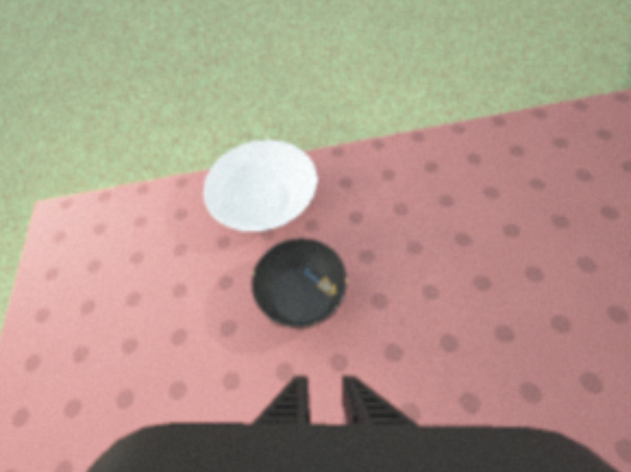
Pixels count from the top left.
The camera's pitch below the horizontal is 59 deg.
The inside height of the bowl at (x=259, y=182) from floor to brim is 3 cm.
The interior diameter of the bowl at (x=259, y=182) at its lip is 13 cm.
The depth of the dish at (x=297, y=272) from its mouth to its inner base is 4 cm.
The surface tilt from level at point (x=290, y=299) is 0 deg.
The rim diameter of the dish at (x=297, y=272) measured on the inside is 10 cm.
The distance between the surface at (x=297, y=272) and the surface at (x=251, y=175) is 15 cm.
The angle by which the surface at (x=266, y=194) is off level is 0 deg.
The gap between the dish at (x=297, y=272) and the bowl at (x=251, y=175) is 2 cm.
